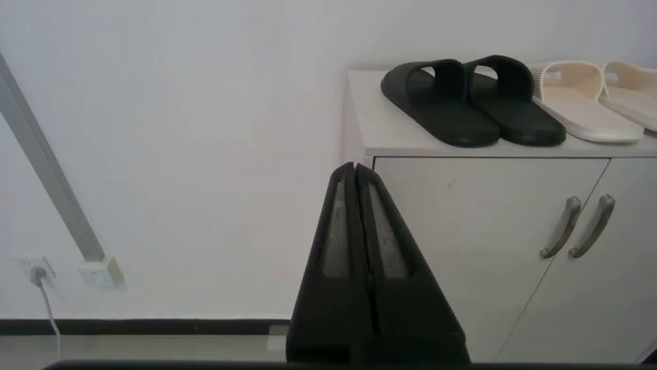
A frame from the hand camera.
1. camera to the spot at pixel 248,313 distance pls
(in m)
It's about 0.751 meters away.
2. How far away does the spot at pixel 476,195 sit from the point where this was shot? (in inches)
Looks like 11.8 inches.
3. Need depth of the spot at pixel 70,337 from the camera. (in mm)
Maybe 759 millimeters.
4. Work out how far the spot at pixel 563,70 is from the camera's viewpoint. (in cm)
About 35.0 centimeters.
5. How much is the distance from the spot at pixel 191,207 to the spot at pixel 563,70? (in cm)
They're about 56.6 centimeters apart.
